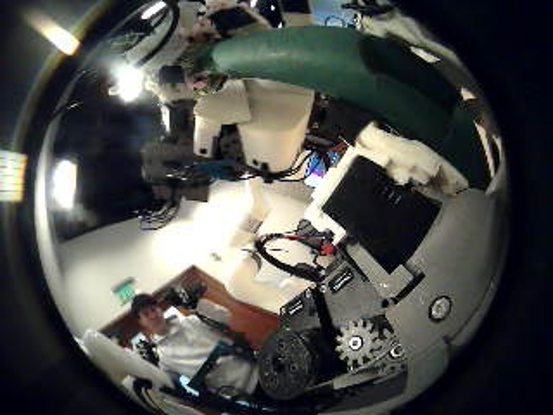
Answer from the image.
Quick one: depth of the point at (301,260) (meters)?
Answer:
Looks like 1.99 meters.
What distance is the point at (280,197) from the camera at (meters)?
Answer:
Depth: 2.73 meters.
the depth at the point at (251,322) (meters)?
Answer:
Approximately 1.16 meters.
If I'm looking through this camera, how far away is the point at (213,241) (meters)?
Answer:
About 2.02 meters.
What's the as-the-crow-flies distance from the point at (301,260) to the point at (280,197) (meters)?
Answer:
Around 1.31 meters, point to point.
